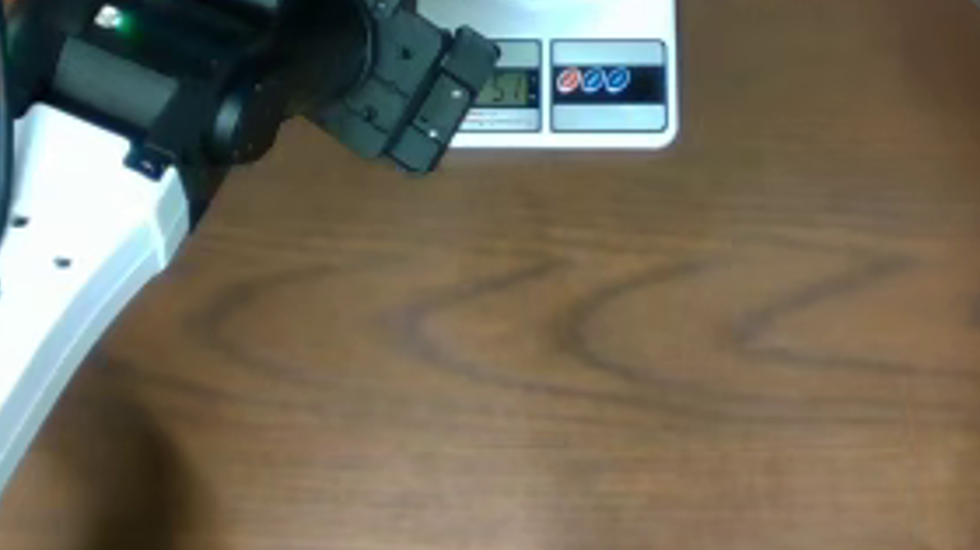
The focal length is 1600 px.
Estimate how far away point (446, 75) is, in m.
0.683
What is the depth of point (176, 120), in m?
0.487
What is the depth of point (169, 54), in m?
0.499
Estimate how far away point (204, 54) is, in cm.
50.0
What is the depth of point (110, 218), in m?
0.473
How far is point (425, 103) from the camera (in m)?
0.683
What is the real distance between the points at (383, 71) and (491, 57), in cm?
4.7
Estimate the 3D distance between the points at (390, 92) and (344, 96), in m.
0.019
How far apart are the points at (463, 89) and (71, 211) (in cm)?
24.2
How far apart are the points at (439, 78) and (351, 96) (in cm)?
3.8
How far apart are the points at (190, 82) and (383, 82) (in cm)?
18.0
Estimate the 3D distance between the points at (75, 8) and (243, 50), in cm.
5.5
